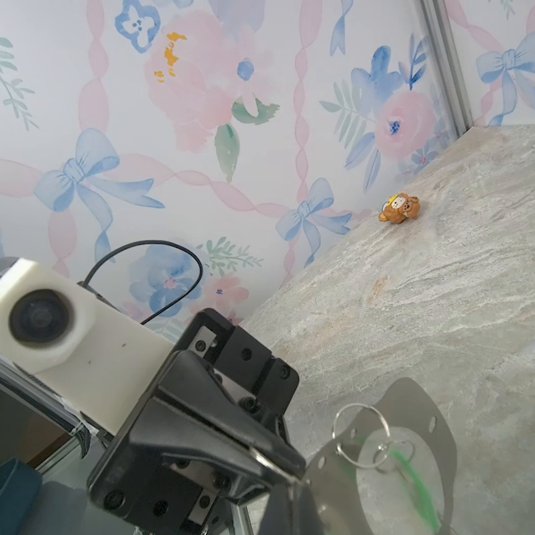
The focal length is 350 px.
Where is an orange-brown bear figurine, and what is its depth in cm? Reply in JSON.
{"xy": [398, 207], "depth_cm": 61.2}
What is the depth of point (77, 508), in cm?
59.2
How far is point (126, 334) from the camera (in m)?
0.172
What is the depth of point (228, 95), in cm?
60.3
